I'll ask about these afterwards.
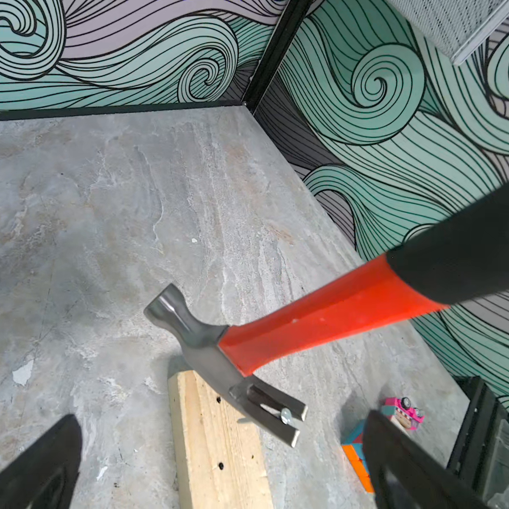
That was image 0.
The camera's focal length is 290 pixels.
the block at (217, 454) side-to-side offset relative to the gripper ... 0.4 centimeters left.
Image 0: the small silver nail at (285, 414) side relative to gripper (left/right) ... Right.
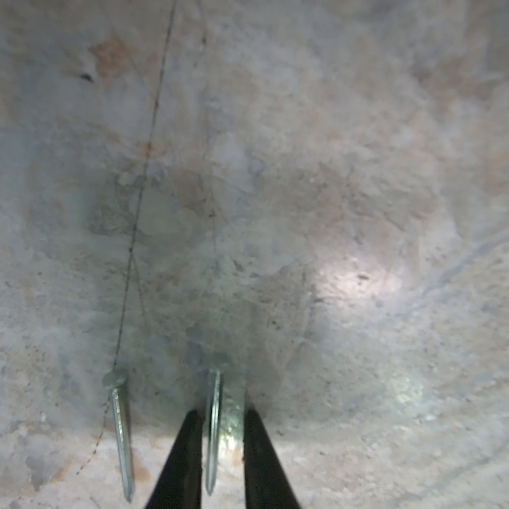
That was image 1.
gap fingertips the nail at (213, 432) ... 0.5 centimeters.
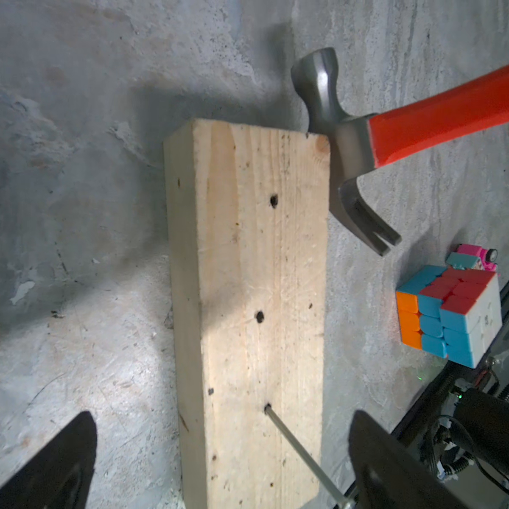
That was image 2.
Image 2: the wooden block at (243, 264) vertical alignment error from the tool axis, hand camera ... 2.7 centimeters up.
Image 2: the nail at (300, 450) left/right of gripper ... Right.
